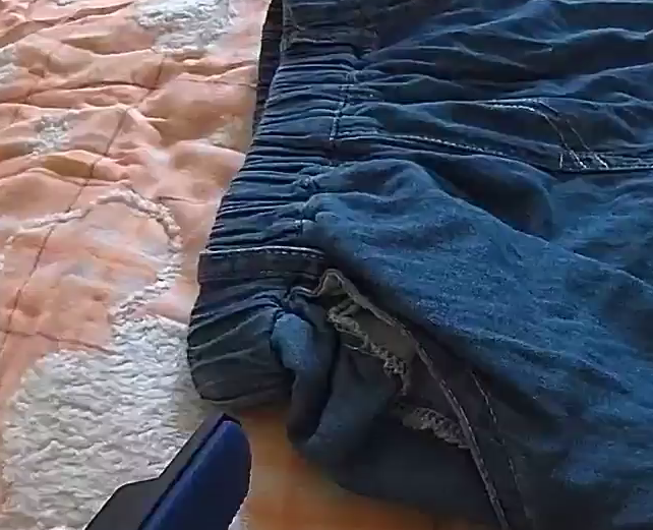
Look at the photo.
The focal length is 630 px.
- Could you estimate how far the point at 361,30 is from the camera? Measure in inches. Answer in a sentence.
- I'd say 10.9 inches.
- From where this photo was taken, how far away is the point at 129,141? Measure in inches. Answer in a sentence.
- I'd estimate 10.8 inches.
- Judging by depth only, is the point at 1,300 nearer to the viewer than the point at 540,254?
- No.
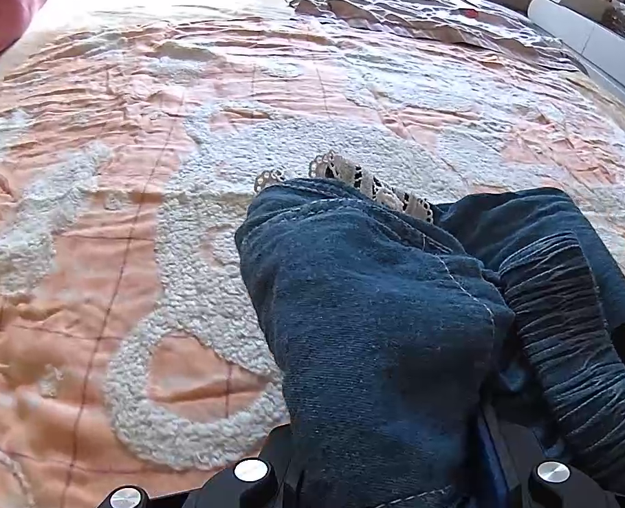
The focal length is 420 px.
- Could you estimate how far the point at 505,97 is from the camera? Measure in inches. Answer in a sentence.
- I'd say 22.2 inches.
- From where this photo was taken, how far away is the point at 430,168? Measure in inches. Answer in a sentence.
- I'd estimate 14.6 inches.
- Judging by depth only, is the point at 571,279 nearer to the viewer than the point at 487,470?
- No.
